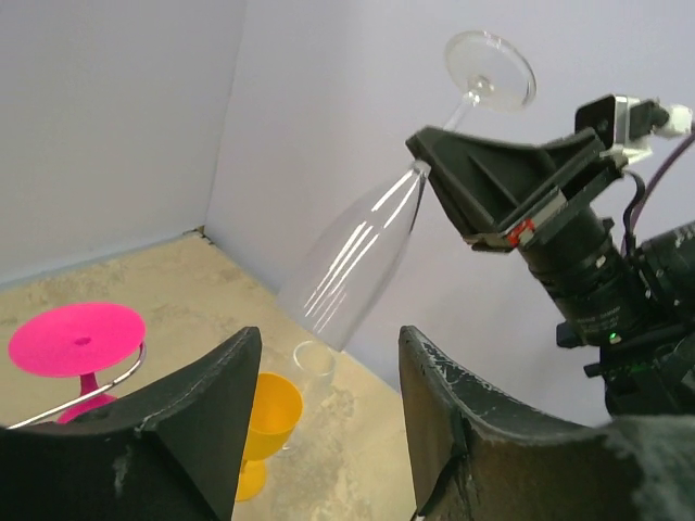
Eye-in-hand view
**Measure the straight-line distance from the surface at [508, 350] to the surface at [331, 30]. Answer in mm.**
611 mm

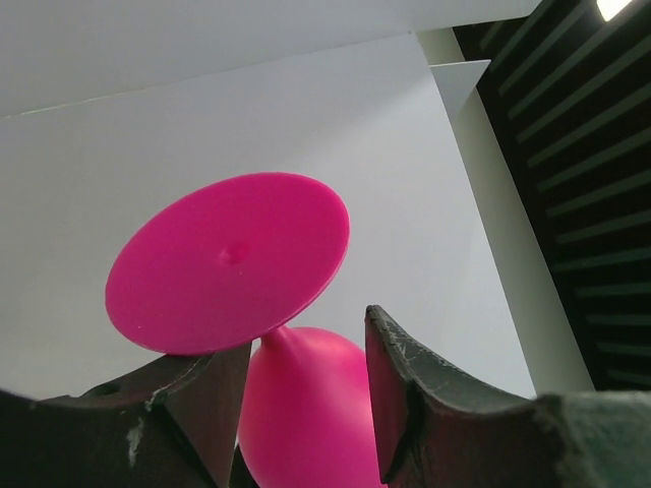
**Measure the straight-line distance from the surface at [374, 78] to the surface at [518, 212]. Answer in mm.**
1802 mm

